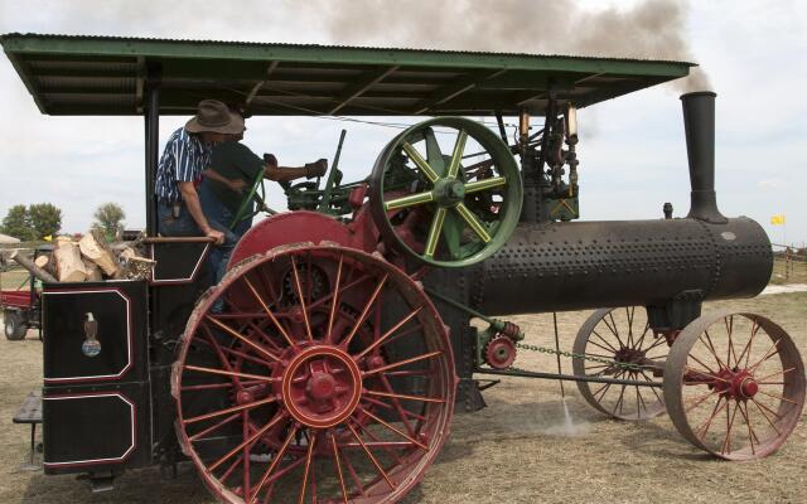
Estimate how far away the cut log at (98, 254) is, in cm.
408.2
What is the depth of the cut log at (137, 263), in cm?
427.7
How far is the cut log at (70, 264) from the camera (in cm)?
396.1
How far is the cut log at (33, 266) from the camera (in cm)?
393.7
